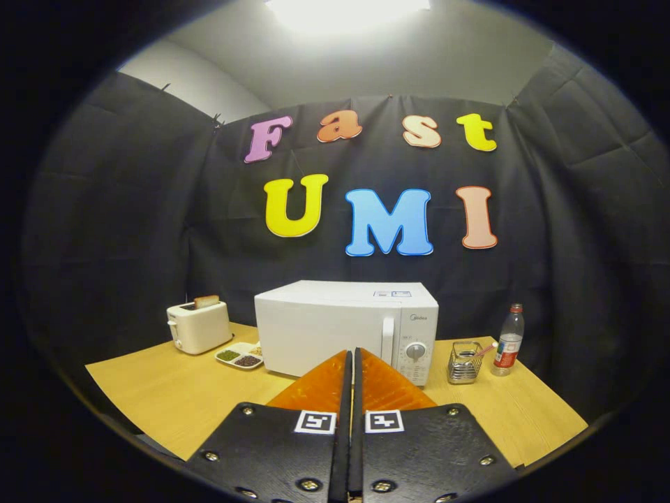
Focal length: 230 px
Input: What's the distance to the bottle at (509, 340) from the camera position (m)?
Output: approximately 0.365 m
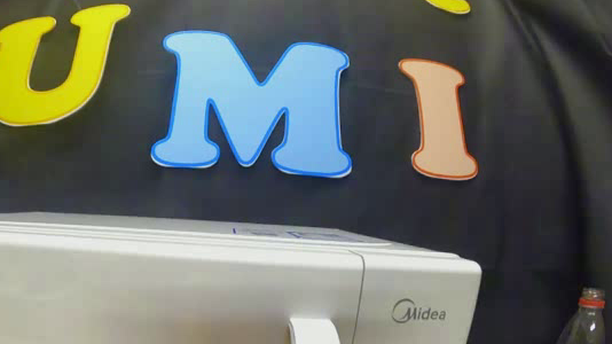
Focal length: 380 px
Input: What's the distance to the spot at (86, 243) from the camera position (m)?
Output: approximately 0.128 m
